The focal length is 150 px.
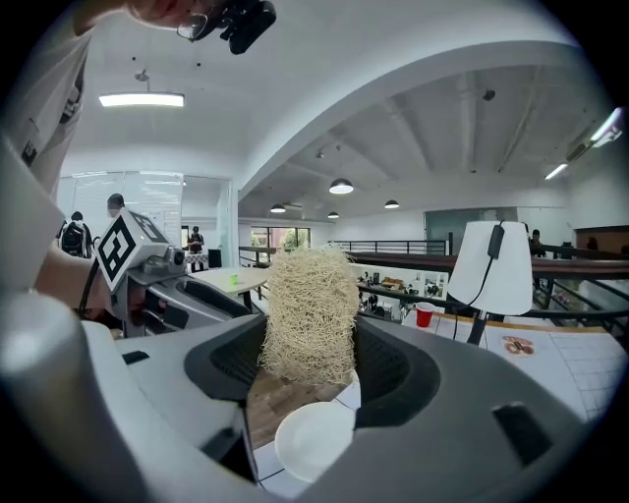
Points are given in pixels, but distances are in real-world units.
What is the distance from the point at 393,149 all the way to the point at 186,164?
513.4 cm

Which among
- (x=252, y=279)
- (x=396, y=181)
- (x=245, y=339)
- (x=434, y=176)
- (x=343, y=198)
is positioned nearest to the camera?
(x=245, y=339)

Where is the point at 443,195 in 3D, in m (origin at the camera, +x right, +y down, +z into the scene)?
(5.006, -1.972, 4.411)

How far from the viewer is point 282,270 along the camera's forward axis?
9.1cm

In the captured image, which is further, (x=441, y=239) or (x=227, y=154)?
(x=441, y=239)

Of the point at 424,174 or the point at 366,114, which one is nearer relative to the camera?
the point at 366,114

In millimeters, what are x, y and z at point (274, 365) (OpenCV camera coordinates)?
(-23, 73, 76)

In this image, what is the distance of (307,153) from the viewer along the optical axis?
12.761ft

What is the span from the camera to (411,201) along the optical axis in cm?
538.9

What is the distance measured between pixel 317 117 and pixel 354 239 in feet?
22.928

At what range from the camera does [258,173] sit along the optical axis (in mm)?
2155

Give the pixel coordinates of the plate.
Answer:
[314, 439]

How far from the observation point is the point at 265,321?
0.276 feet

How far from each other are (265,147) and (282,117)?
0.514 meters

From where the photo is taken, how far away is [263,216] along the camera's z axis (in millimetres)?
6230

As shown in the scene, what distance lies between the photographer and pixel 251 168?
2.371 meters

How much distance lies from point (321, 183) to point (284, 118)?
4.557 meters

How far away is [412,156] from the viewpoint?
3.764 m
